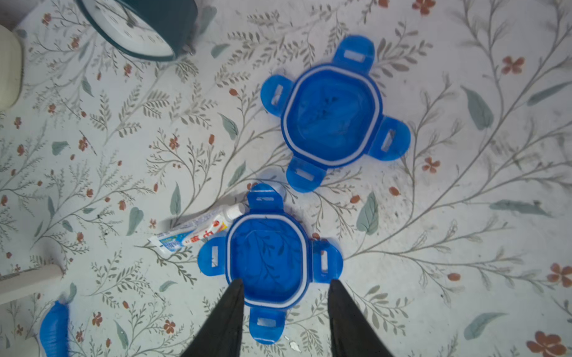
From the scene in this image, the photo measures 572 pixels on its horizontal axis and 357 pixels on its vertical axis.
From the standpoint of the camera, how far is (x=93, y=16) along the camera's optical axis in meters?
0.193

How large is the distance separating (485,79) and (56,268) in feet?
1.628

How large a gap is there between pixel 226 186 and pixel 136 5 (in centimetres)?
16.0

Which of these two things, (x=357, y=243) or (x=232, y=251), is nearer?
(x=357, y=243)

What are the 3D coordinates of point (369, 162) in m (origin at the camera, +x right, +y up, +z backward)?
(0.073, 0.013, -0.181)

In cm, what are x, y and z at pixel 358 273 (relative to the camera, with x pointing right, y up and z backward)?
(6.3, -7.6, -18.1)

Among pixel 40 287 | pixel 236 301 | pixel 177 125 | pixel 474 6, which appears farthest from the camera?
pixel 40 287

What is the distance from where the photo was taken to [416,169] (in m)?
0.172

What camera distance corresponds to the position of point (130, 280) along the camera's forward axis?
0.244 meters

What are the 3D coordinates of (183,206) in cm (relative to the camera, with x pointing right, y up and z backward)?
(-11.2, -2.8, -22.8)

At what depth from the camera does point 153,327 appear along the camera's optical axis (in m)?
0.234

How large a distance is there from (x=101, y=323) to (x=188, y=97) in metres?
0.272

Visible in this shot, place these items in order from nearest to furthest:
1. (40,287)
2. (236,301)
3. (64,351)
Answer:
(236,301) → (64,351) → (40,287)

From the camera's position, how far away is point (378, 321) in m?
0.176

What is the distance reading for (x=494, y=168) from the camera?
0.158 meters

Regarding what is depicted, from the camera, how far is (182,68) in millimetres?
233

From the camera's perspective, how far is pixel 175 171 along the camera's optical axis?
23.2 cm

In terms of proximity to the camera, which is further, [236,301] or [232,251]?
[232,251]

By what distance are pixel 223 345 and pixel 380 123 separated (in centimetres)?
17.4

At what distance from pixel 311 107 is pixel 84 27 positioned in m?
0.340

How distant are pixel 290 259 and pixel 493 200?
16.7 centimetres

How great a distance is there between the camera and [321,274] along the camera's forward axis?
0.610 ft
